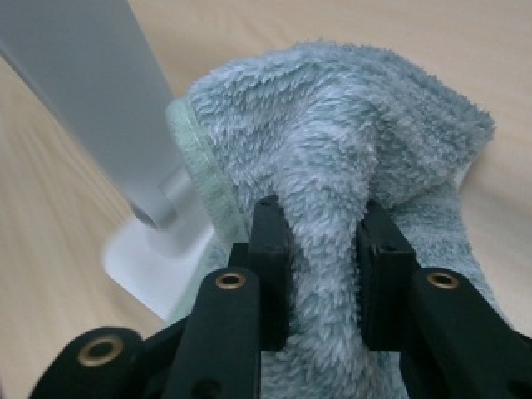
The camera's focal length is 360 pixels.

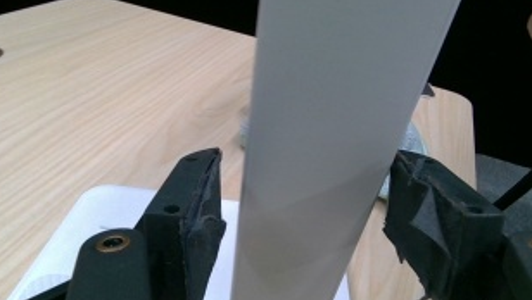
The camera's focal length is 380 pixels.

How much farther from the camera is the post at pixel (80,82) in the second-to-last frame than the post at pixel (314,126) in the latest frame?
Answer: 0.9 inches
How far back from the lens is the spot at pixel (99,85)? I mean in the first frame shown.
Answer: Roughly 4.4 inches
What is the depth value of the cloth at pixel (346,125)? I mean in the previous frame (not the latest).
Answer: Roughly 3.5 inches
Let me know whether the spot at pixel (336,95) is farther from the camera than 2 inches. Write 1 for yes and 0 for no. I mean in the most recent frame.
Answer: 1
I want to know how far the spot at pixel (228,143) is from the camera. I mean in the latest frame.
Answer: Roughly 12.9 inches
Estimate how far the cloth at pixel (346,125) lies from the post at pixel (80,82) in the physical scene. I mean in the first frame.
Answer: Roughly 3.1 inches
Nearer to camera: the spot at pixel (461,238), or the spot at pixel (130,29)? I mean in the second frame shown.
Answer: The spot at pixel (461,238)
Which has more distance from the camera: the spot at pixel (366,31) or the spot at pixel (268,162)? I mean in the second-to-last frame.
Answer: The spot at pixel (366,31)
